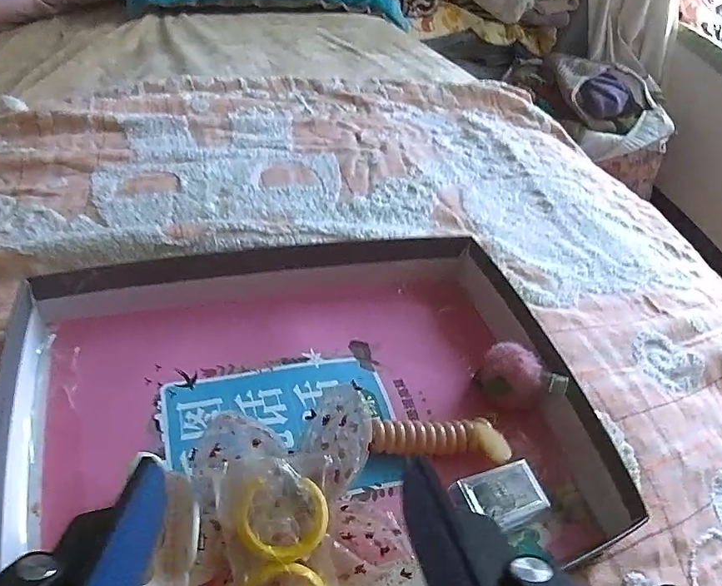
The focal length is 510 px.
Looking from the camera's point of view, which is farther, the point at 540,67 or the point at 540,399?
the point at 540,67

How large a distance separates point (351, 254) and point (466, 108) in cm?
43.2

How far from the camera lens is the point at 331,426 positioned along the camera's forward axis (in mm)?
230

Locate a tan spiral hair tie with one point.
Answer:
(435, 438)

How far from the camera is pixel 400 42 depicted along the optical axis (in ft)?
3.029

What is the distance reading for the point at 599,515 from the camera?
9.57 inches

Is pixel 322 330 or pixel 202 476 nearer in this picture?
pixel 202 476

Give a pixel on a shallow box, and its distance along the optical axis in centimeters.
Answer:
(14,397), 21.5 centimeters

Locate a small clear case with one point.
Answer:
(502, 493)

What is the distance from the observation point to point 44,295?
26.9 centimetres

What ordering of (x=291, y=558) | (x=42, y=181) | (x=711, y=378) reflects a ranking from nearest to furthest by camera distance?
(x=291, y=558) → (x=711, y=378) → (x=42, y=181)

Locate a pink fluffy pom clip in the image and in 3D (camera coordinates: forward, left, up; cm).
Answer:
[510,371], at (28.0, -8.6, -4.3)

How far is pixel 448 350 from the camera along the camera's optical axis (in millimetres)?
323

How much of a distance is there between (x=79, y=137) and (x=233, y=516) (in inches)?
17.23

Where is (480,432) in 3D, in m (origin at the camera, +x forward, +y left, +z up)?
(0.255, -0.064, -0.070)

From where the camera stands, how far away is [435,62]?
0.844 metres

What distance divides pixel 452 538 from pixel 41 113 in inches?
22.87

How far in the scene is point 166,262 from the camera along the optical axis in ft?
0.973

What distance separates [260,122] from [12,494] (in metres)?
0.451

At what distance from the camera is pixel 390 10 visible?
1094 mm

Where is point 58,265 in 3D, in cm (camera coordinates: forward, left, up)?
(31.1, 20.7, 2.4)
